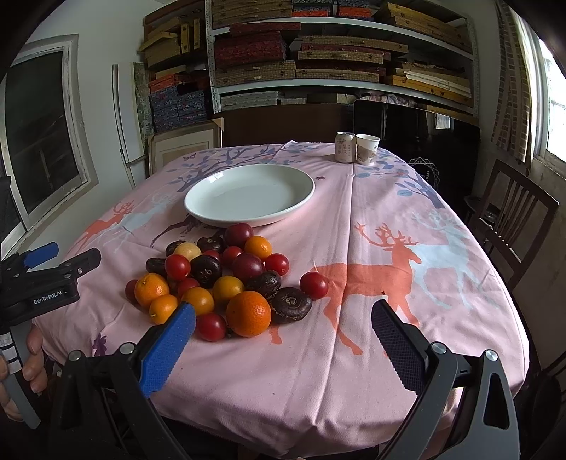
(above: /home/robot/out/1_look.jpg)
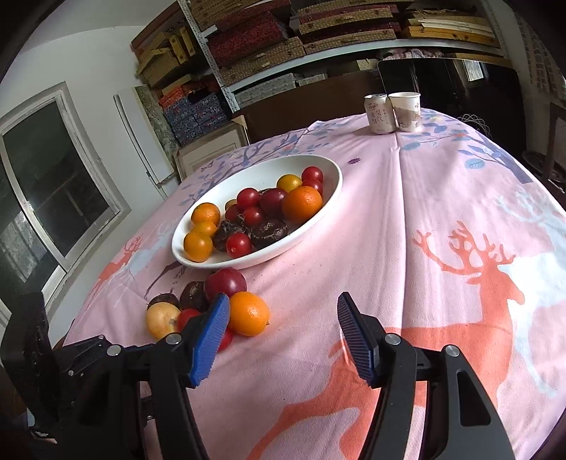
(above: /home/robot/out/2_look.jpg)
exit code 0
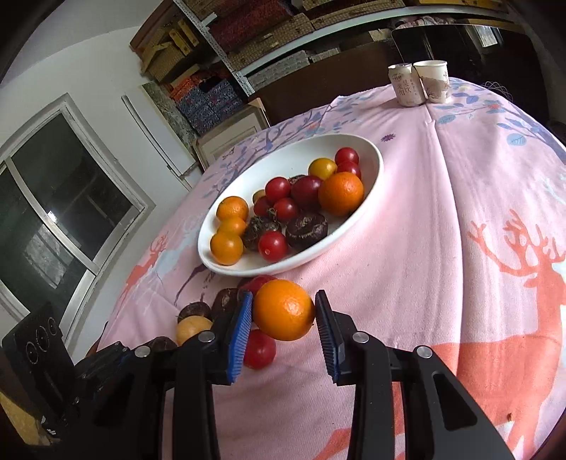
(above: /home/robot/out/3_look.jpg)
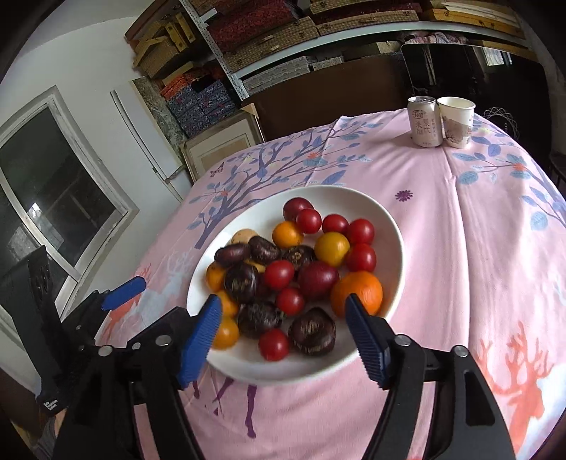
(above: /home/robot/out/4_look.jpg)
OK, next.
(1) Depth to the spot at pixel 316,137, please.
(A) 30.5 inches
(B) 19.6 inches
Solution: (B)
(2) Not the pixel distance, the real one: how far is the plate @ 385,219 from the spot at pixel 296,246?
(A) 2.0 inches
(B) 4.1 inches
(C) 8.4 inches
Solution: (B)
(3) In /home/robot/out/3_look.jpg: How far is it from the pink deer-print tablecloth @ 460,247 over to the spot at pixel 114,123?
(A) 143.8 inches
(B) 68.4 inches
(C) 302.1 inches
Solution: (B)
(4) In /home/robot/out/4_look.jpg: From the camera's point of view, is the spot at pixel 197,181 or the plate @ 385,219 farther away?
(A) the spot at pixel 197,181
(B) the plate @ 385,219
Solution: (A)
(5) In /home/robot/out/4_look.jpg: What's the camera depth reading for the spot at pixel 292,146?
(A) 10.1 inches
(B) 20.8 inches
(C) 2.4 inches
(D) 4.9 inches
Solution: (B)
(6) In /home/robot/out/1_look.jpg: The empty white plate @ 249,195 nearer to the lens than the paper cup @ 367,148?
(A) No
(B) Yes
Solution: (B)
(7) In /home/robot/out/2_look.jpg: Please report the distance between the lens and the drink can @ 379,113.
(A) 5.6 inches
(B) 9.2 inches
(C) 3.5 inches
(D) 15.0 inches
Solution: (D)
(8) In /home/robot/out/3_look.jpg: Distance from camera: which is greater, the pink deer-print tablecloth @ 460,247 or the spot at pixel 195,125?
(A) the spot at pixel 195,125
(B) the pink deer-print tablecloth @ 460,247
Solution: (A)
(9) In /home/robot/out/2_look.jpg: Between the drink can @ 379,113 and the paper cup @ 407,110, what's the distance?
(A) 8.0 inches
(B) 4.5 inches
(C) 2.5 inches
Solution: (C)
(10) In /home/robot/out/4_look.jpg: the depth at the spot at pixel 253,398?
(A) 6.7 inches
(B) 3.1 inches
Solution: (A)
